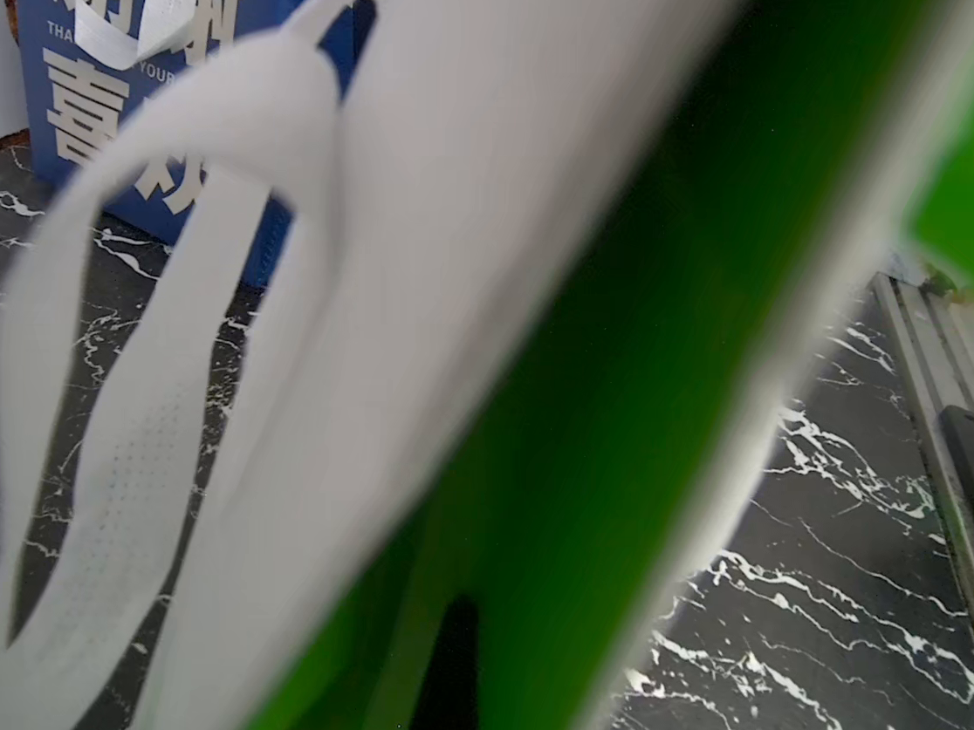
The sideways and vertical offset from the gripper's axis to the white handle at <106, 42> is 208 millimeters to the left and 63 millimeters up.
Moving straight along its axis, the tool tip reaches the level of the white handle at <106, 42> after 290 millimeters.
